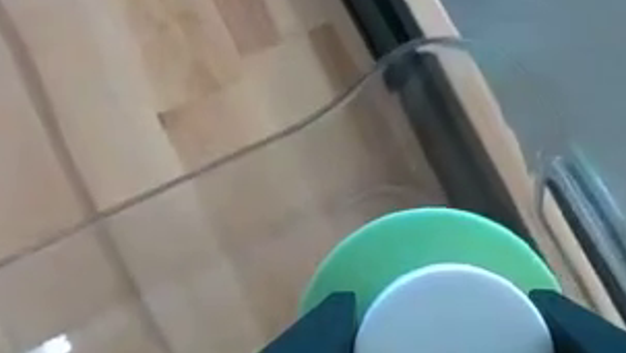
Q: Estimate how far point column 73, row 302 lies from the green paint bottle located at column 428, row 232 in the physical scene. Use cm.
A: 20.3 cm
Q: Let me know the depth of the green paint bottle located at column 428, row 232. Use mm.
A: 111 mm
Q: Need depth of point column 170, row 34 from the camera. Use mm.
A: 308 mm
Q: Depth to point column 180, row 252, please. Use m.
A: 0.281 m
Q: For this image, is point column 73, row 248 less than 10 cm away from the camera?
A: no
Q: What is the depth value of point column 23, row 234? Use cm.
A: 28.3 cm
